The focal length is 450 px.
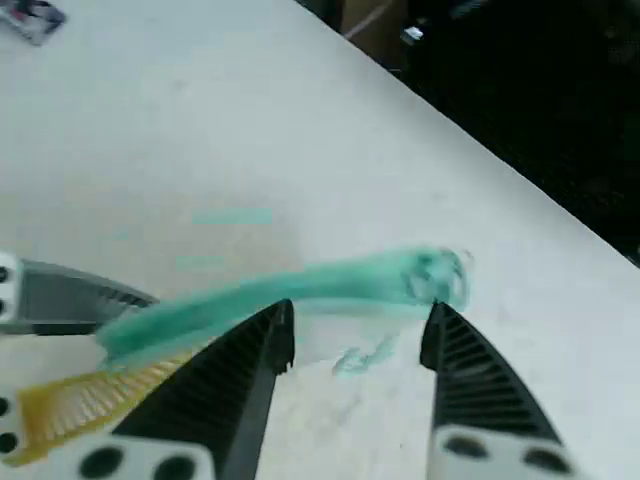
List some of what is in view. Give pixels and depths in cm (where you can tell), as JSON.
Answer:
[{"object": "pouch", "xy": [301, 290]}, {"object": "table", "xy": [201, 120], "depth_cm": 45.0}]

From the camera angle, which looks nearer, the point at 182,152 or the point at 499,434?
the point at 499,434

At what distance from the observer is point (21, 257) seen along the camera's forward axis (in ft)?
1.141

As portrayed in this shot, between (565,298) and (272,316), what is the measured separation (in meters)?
0.399

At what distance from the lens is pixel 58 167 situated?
0.390 meters

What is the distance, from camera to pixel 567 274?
0.454 meters

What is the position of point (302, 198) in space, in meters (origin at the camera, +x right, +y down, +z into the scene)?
(-0.025, -0.040, 0.429)

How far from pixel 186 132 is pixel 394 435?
1.081 feet

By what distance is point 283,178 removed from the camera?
436 millimetres

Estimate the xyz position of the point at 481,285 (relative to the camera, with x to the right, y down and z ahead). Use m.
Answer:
(0.144, 0.043, 0.426)

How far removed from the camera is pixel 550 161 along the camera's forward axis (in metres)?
0.638

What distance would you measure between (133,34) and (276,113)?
0.179 metres

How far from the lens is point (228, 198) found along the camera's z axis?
0.412 meters

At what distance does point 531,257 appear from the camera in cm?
45.4

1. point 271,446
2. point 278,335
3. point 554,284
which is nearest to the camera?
point 278,335

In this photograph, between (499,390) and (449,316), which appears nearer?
(499,390)

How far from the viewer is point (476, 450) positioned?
7.3 centimetres

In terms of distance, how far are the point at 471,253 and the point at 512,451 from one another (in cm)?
38.5
